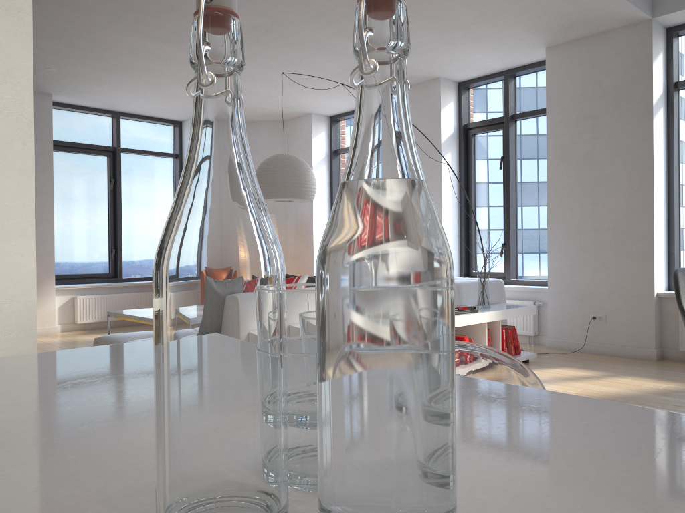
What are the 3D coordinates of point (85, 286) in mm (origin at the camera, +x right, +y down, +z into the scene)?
(-3346, 388, 7737)

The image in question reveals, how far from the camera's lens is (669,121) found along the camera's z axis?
540cm

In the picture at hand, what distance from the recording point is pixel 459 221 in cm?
710

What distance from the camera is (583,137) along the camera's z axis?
5.64 metres

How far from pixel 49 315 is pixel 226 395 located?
315 inches

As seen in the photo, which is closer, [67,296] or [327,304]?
[327,304]

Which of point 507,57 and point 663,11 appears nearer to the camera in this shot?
point 663,11

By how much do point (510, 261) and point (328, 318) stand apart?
6626mm

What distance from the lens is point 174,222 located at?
278 mm

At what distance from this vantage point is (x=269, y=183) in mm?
5168

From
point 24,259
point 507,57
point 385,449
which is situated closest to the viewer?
point 385,449

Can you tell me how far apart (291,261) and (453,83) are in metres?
3.54

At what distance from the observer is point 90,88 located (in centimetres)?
715

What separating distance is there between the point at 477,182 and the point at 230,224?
7.04 m

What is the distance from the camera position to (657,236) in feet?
17.2

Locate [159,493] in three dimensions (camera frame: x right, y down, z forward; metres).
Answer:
(-0.09, 0.11, 0.28)

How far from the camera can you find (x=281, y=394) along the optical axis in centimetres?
29

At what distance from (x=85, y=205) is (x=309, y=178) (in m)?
4.30

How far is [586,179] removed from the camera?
562cm

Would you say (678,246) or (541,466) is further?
(678,246)

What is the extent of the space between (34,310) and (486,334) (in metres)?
3.68

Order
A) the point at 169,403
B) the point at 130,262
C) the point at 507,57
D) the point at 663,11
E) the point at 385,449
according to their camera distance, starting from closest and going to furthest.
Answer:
the point at 385,449
the point at 169,403
the point at 663,11
the point at 507,57
the point at 130,262

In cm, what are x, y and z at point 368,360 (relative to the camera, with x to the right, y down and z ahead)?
(1, 4, 25)
